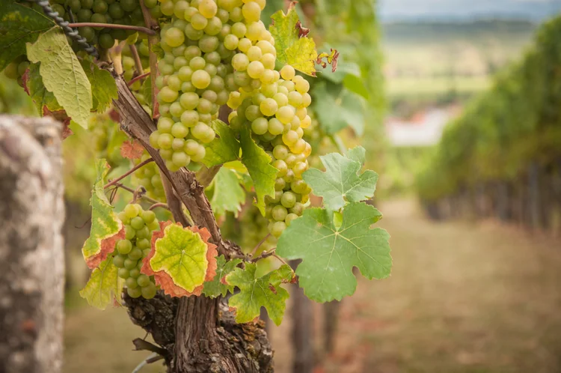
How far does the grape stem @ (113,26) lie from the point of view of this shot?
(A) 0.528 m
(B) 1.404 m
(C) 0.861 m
A

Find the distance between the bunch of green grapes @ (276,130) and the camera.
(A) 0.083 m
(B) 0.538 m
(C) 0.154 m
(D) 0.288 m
B

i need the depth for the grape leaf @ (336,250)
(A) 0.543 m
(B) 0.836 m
A

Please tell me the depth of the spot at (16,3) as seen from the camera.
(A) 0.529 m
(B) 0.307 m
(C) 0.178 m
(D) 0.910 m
A

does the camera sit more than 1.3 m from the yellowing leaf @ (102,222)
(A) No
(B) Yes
A

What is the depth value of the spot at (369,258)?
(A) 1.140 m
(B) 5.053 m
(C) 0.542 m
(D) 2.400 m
C

